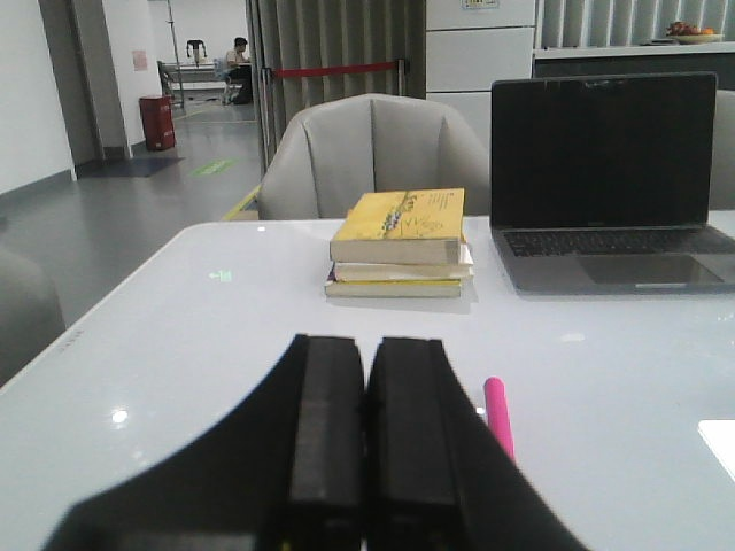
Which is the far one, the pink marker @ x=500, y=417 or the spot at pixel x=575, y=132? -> the spot at pixel x=575, y=132
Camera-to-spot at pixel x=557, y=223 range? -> about 81 cm
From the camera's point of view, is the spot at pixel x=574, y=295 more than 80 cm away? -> no
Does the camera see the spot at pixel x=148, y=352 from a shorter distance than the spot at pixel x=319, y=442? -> no
